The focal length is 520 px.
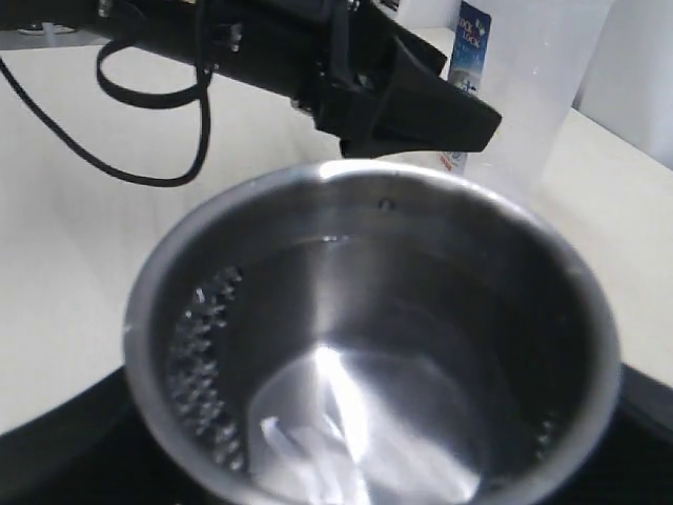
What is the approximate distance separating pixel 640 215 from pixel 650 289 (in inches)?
3.17

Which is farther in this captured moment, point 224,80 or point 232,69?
point 224,80

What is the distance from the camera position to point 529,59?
0.282m

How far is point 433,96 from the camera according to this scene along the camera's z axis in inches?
9.36

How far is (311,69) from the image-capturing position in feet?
0.783

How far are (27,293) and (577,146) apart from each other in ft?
1.332

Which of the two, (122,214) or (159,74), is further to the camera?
(159,74)

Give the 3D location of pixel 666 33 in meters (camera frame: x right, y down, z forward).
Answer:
(0.249, -0.149, 0.393)

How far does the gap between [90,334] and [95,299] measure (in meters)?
0.023

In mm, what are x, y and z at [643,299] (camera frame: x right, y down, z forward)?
(172, 38, 293)

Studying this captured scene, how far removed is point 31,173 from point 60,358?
16.3 centimetres

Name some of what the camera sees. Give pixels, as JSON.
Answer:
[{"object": "cup", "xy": [368, 348]}, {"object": "black cable", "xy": [159, 184]}]

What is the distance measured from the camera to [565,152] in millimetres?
424

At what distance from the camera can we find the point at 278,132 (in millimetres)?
413

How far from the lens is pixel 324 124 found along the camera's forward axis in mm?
233

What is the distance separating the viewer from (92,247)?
289 millimetres

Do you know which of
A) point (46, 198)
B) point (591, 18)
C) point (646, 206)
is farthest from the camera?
point (646, 206)

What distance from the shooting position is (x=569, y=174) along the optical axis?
0.396 metres
